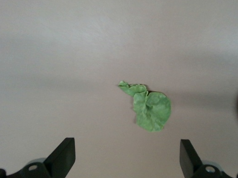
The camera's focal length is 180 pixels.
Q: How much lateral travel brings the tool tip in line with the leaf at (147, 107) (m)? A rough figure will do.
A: 0.03 m right
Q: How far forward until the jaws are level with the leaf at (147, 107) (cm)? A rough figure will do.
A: around 26 cm
